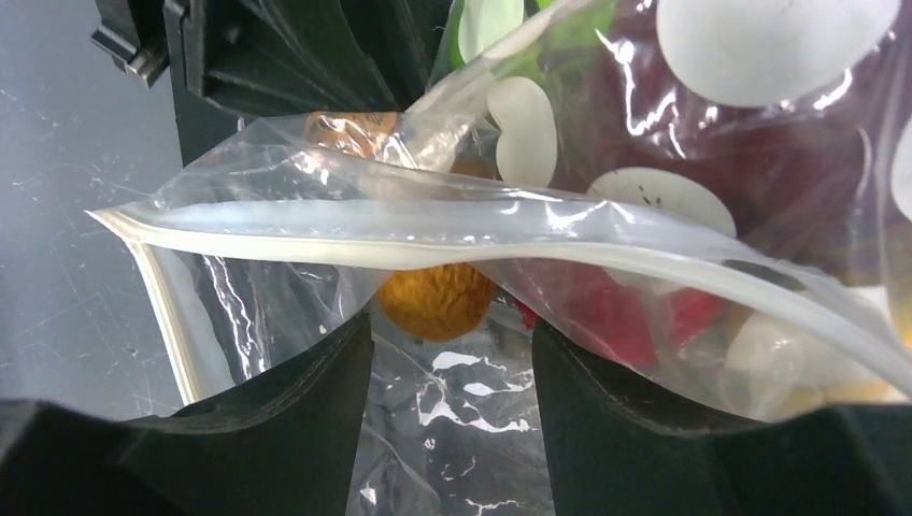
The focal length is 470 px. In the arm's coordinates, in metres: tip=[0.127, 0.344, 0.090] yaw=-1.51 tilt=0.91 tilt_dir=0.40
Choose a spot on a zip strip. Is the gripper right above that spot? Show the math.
Zip strip: pixel (484, 231)
Where the gripper would land: (451, 322)
Error right in the picture ≈ 0.027 m
Error up in the picture ≈ 0.027 m
Picture right, in the arm's axes = (cos(yaw), sin(yaw)) = (cos(-1.51), sin(-1.51)) = (0.061, -0.998)
Picture up, in the arm's axes = (-sin(yaw), cos(yaw)) = (0.998, 0.061)
Move = error right * picture right + error up * picture up = 0.027 * (0.061, -0.998) + 0.027 * (0.998, 0.061) = (0.029, -0.025) m
New position = tip + move = (0.127, 0.344) + (0.029, -0.025) = (0.156, 0.319) m
Distance to move = sqrt(0.029^2 + (-0.025)^2) = 0.038 m
Lined up (within 0.02 m)? 0.038 >= 0.02, so no
